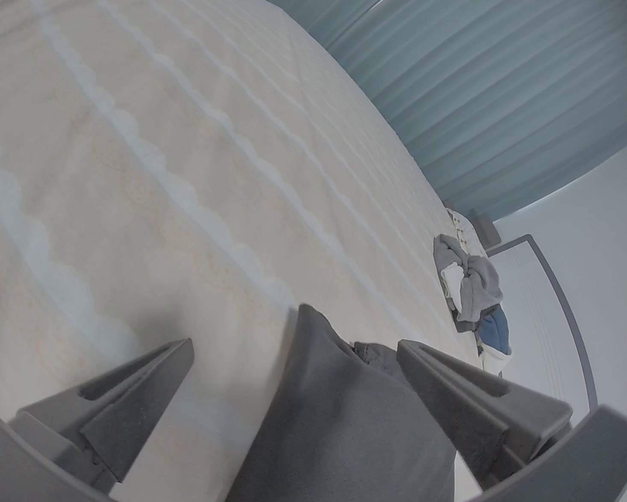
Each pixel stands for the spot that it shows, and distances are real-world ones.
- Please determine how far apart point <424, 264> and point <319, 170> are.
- 0.283 meters
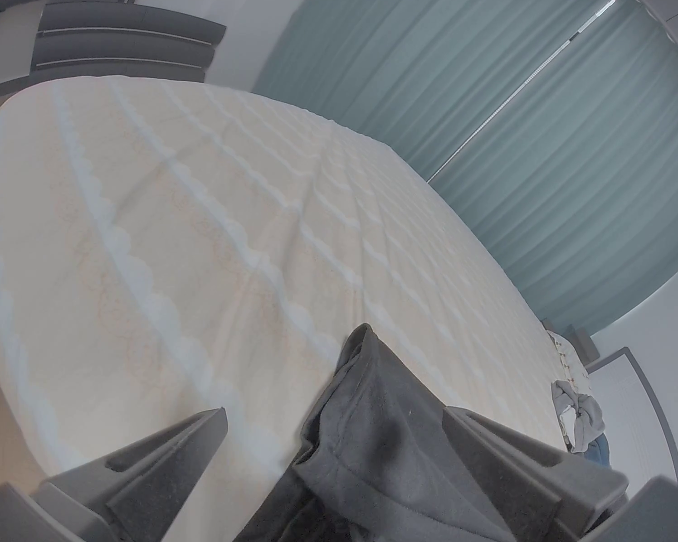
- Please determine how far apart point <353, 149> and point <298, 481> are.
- 0.662 meters
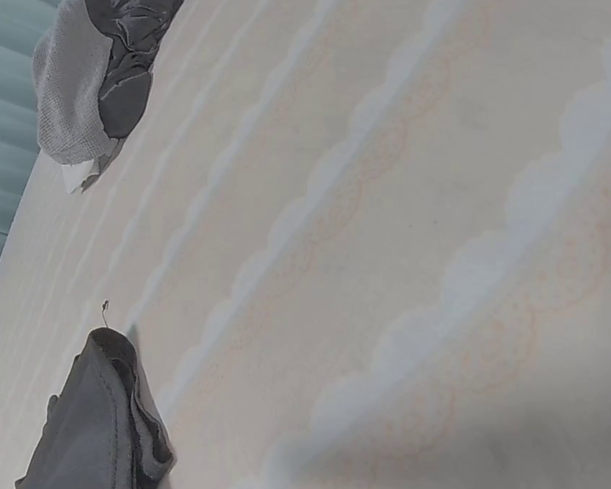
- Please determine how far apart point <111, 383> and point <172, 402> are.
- 0.043 meters
